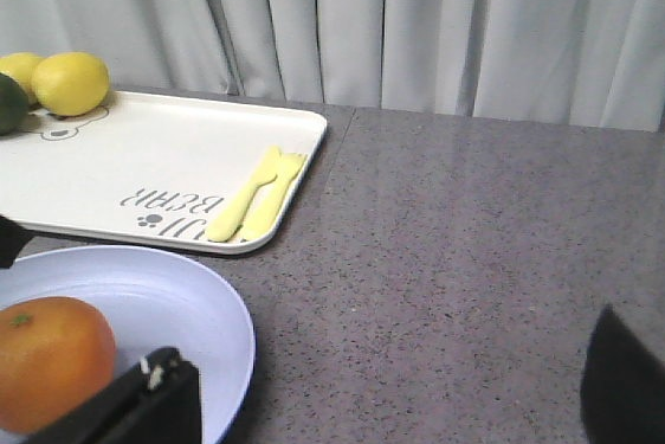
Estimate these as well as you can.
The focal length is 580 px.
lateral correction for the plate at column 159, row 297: left
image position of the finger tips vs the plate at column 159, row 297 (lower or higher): lower
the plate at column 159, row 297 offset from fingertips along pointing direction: 257mm
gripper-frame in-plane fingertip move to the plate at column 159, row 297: left: 152mm, down: 116mm
